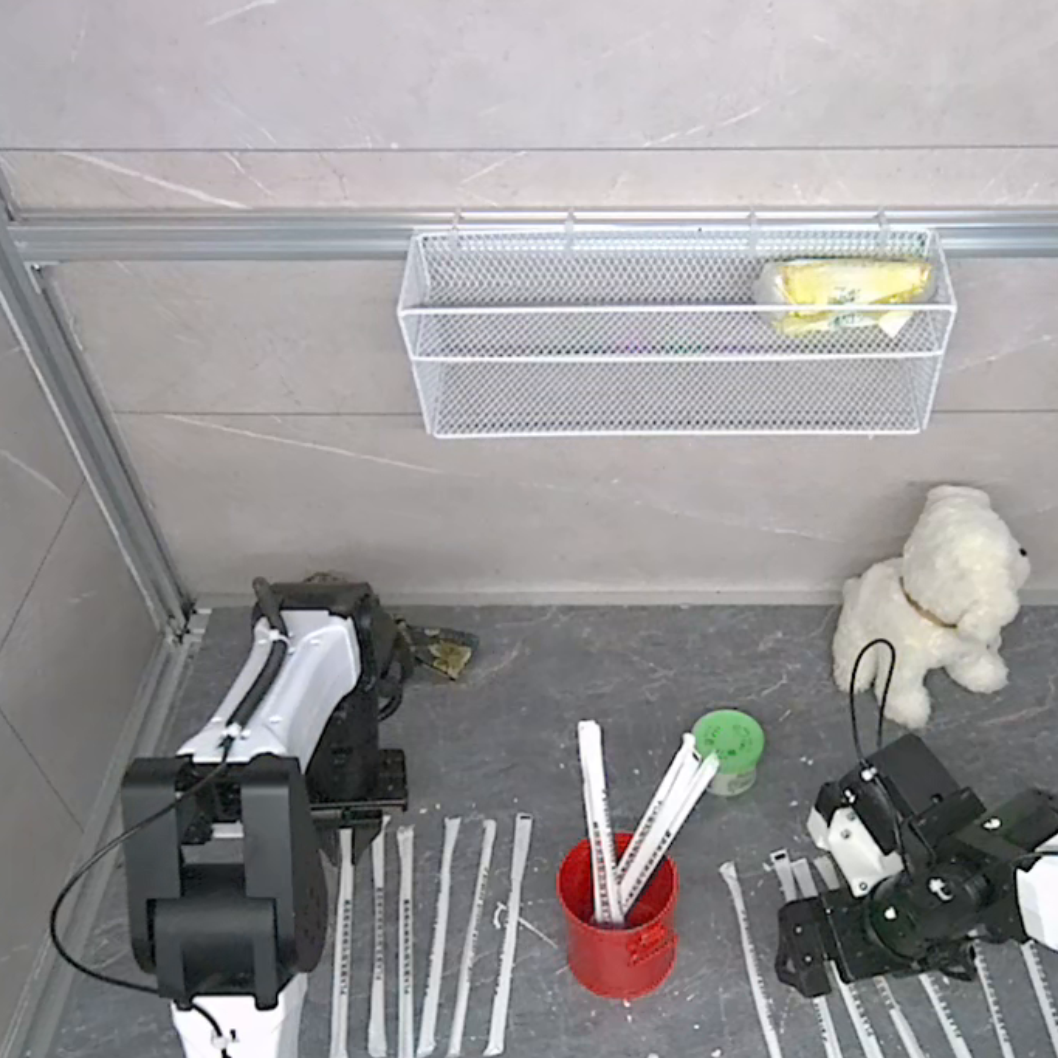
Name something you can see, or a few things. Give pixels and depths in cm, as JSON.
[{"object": "bundle of wrapped white straws", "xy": [615, 877], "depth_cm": 91.1}, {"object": "wrapped white straw eleventh", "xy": [436, 956], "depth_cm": 96.2}, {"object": "red cup container", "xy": [620, 961], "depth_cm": 88.5}, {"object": "green lid jar", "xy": [736, 736], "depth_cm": 105.3}, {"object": "camouflage cloth piece", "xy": [449, 654], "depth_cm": 116.5}, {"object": "white plush dog toy", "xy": [942, 603], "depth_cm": 101.7}]
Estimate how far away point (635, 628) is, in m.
1.209
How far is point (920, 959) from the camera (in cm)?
77.1
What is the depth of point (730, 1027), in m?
0.926
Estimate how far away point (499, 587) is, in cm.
126.1
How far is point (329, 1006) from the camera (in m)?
0.943
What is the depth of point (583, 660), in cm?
118.9
